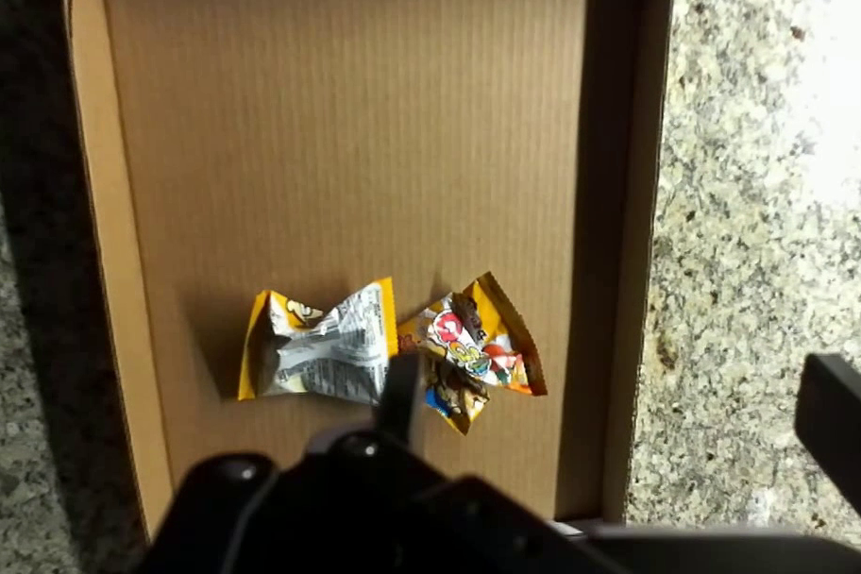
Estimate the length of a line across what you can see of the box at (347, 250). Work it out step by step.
Actual span ≈ 33.0 cm
Opposite edges: (99, 250), (648, 250)
Span in the image = 648 − 99 = 549 px
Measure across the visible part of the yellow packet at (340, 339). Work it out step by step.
Actual span ≈ 9.7 cm
Opposite edges: (245, 336), (396, 341)
Span in the image = √((396 − 245)² + (341 − 336)²) = 151 px
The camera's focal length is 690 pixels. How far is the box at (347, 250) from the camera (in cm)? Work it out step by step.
Depth = focal length × actual span / span in the image = 690 × 33.0 / 549 = 41.5 cm
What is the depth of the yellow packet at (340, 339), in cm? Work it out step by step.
Depth = focal length × actual span / span in the image = 690 × 9.7 / 151 = 44.3 cm
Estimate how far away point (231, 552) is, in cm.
8.9
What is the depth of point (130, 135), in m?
0.409
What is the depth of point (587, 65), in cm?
44.1
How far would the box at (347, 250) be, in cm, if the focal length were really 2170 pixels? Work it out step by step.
Depth = focal length × actual span / span in the image = 2170 × 33.0 / 549 = 130.4 cm
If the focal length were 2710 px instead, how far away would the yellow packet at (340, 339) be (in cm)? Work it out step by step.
Depth = focal length × actual span / span in the image = 2710 × 9.7 / 151 = 174.1 cm
